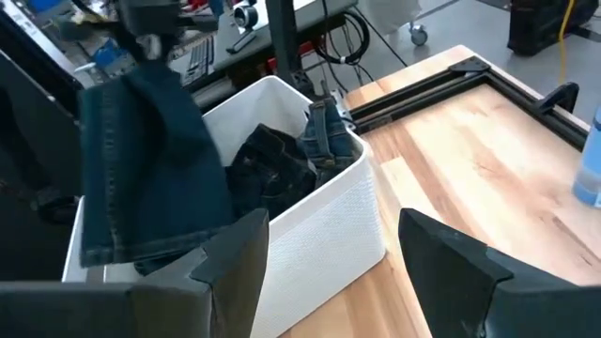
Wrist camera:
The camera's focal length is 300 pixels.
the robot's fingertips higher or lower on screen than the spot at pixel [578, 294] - higher
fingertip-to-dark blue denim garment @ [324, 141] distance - 0.224 meters
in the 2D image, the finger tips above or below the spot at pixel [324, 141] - below
